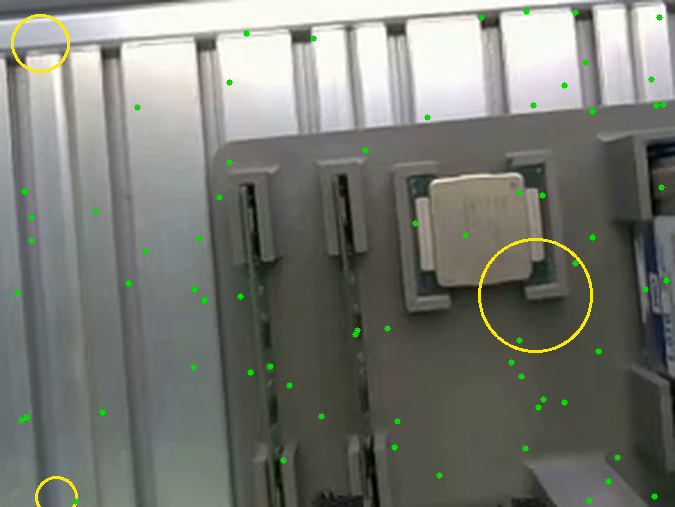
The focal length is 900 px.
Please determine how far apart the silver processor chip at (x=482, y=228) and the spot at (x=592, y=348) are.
Somewhere around 7 centimetres.
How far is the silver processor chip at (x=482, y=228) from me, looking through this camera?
Estimated at 35 centimetres.
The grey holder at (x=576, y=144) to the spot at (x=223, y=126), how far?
The distance is about 15 centimetres.
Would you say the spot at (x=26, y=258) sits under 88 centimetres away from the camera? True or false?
True
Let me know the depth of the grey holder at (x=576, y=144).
36 centimetres.
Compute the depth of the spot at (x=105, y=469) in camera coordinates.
38 centimetres, roughly.
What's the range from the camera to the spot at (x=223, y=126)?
Approximately 37 centimetres.
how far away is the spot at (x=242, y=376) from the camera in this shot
The spot at (x=242, y=376) sits about 37 centimetres away.
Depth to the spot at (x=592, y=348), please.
That's 36 centimetres.
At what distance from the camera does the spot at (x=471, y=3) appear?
The camera is 37 centimetres from the spot at (x=471, y=3).
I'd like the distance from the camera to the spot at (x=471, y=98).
That's 37 centimetres.
